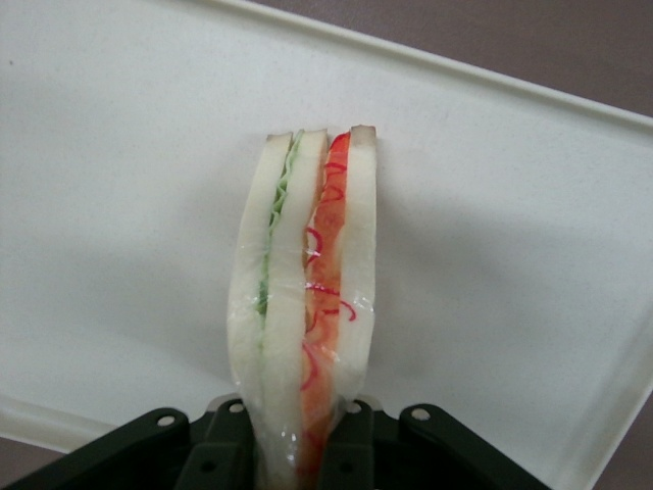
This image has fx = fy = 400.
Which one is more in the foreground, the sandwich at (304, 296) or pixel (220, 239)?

the sandwich at (304, 296)

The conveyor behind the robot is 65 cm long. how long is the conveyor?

The conveyor is 65 cm long.

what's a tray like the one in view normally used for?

It's used for holding or carrying items.

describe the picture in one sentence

A black gripper is at a plastic-wrapped sandwich with green and red-orange fillings, above a white tray on a brownish surface.

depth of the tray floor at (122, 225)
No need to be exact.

21 cm

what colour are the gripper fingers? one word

Black

